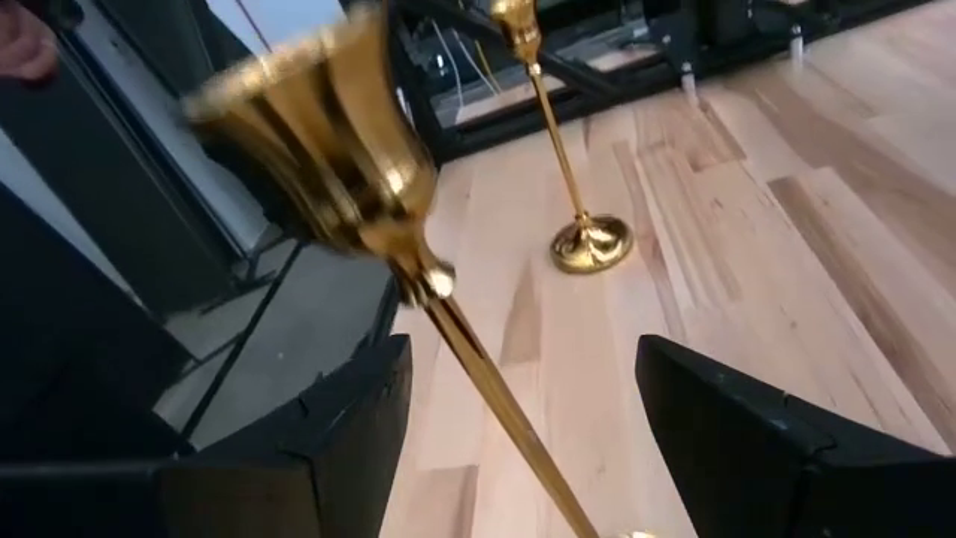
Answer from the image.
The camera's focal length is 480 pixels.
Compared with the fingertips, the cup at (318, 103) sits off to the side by 3.4 centimetres to the left.
